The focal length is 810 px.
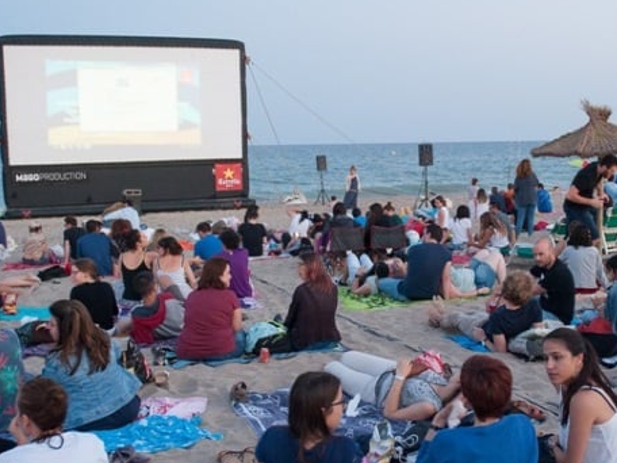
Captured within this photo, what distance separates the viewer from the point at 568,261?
7416 millimetres

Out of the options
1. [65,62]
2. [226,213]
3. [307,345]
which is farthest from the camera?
[226,213]

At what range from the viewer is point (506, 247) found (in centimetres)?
1108

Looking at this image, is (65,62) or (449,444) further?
(65,62)

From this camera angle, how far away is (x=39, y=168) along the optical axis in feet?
49.4

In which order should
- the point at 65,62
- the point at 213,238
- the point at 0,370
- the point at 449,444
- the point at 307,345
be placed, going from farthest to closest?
the point at 65,62 → the point at 213,238 → the point at 307,345 → the point at 0,370 → the point at 449,444

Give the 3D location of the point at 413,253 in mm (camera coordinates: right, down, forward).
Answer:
(1093, 232, 8382)

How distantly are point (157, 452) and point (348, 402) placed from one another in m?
1.11

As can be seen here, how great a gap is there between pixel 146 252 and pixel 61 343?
4.52 metres

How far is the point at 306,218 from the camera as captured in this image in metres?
13.3

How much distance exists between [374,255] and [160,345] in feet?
13.6

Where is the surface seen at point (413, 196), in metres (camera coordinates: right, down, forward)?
(4.19, -1.38, 32.18)

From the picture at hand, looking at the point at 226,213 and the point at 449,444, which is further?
the point at 226,213

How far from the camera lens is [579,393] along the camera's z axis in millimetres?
3118

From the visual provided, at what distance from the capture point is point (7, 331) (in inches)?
191

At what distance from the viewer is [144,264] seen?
8.20 meters

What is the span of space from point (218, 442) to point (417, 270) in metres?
3.98

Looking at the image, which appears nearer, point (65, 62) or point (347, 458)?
point (347, 458)

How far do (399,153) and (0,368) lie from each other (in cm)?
7327

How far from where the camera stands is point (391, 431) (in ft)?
14.1

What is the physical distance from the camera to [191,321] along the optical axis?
6257mm

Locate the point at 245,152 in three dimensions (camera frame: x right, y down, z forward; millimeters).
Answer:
(-1202, -1542, 16090)

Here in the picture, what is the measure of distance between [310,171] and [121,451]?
5121 cm
